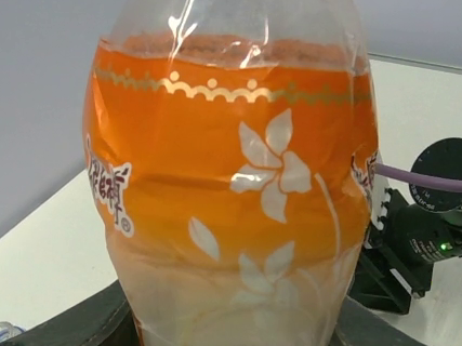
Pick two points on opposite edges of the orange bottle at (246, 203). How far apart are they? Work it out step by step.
Physical span ≈ 4.5 cm
Edges: (95, 203), (369, 203)
Span in pixels = 369 - 95 = 274 px
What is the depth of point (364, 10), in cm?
89.9
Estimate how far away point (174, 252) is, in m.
0.069
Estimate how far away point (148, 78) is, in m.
0.066
